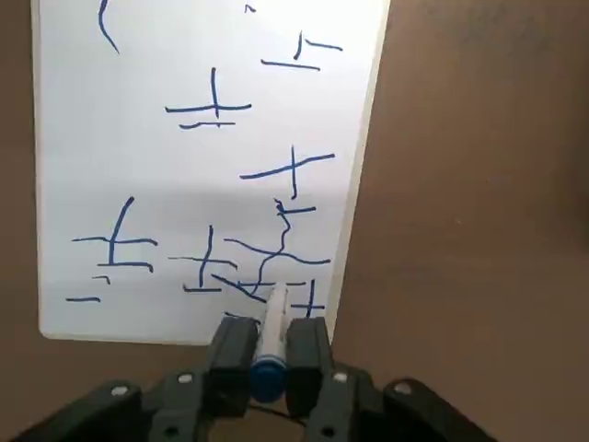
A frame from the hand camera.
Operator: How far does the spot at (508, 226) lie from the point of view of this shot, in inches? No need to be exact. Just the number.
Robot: 12
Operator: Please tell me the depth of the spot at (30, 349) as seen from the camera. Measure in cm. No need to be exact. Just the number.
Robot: 26
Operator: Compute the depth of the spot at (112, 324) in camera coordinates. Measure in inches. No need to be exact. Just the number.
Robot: 11
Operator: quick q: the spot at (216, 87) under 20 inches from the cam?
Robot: yes
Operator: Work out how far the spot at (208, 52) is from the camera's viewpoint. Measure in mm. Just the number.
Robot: 233
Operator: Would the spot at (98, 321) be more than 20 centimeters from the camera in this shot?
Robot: yes
